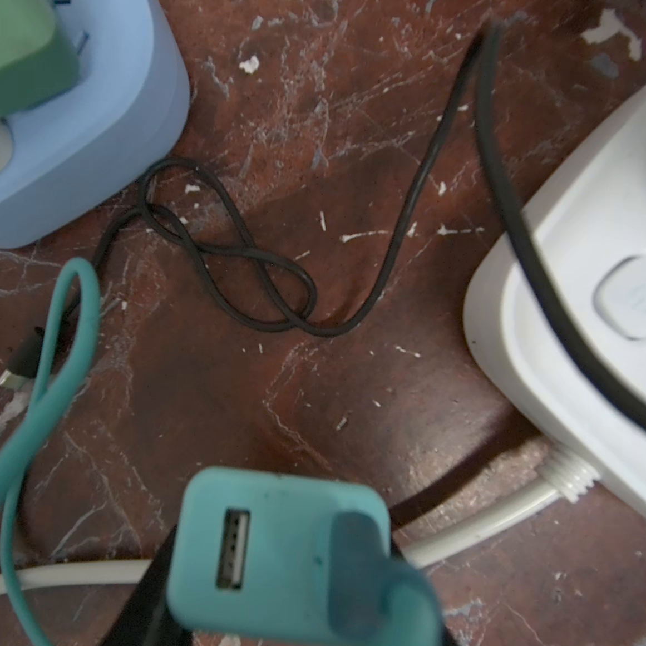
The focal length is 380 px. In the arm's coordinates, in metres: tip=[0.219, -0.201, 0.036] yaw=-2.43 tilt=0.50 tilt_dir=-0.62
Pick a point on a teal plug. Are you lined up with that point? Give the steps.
Teal plug: pixel (282, 566)
Where the gripper would land: (279, 548)
Offset right in the picture ~ 0.003 m
Offset up in the picture ~ 0.012 m (as if seen from straight overhead; perspective puts the point's pixel below the landing spot)
Picture right, in the arm's axes = (cos(yaw), sin(yaw)) = (cos(-2.43), sin(-2.43)) = (-0.757, -0.653)
Picture up, in the arm's axes = (-sin(yaw), cos(yaw)) = (0.653, -0.757)
Move = offset right * picture right + offset up * picture up = 0.003 * (-0.757, -0.653) + 0.012 * (0.653, -0.757) = (0.006, -0.011) m
Goal = tip + move = (0.219, -0.201) + (0.006, -0.011) = (0.225, -0.212) m
Distance to move = sqrt(0.006**2 + (-0.011)**2) = 0.013 m
Lined up (within 0.02 m)? 0.013 < 0.02, so yes
